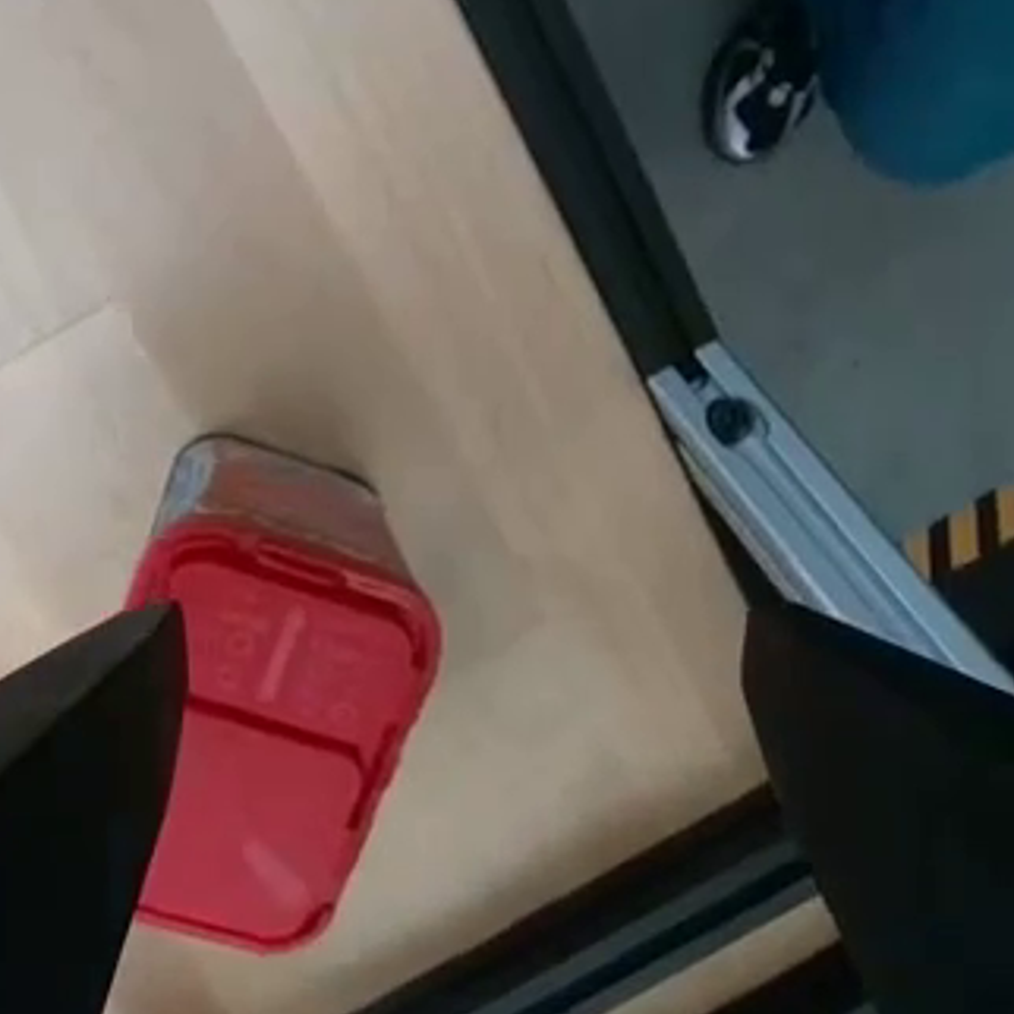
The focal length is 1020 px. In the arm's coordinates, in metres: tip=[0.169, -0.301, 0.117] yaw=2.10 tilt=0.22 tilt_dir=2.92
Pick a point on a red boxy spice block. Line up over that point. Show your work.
Red boxy spice block: at (272, 555)
Where the gripper would land: (380, 540)
Offset right in the picture ≈ -0.017 m
Offset up in the picture ≈ 0.001 m
Picture right, in the arm's axes = (cos(yaw), sin(yaw)) = (cos(2.10), sin(2.10)) = (-0.505, 0.863)
Picture up, in the arm's axes = (-sin(yaw), cos(yaw)) = (-0.863, -0.505)
Move = offset right · picture right + offset up · picture up = -0.017 · (-0.505, 0.863) + 0.001 · (-0.863, -0.505) = (0.008, -0.015) m
New position = tip + move = (0.169, -0.301) + (0.008, -0.015) = (0.177, -0.316) m
Distance to move = √(0.008² + (-0.015)²) = 0.017 m
Lined up before the move (within 0.02 m)? 0.017 < 0.02, so yes
